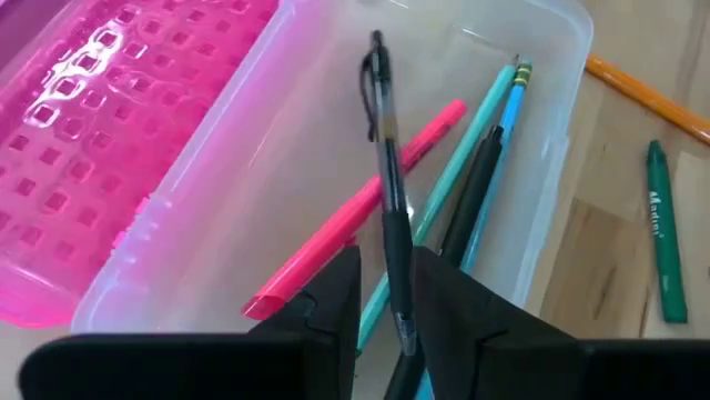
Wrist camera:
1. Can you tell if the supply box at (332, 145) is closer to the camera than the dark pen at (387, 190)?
no
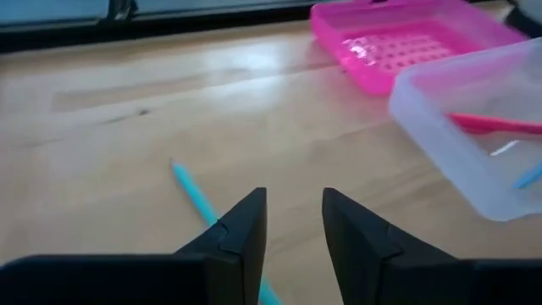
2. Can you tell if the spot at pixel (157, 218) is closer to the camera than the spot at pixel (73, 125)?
yes
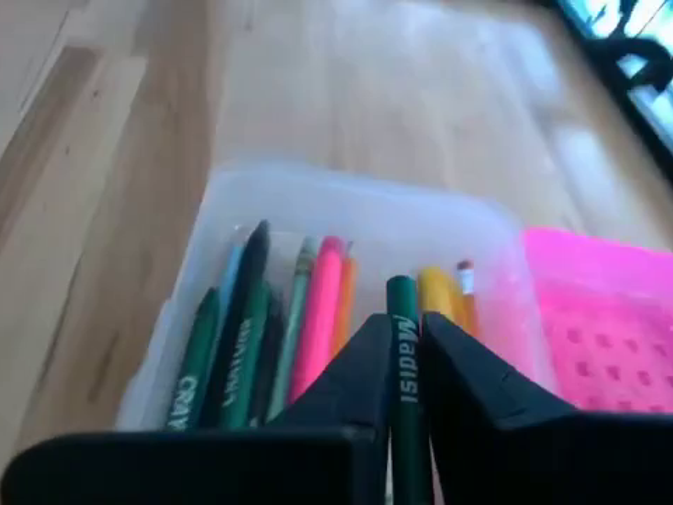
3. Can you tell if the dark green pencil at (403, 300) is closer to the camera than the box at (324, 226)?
yes
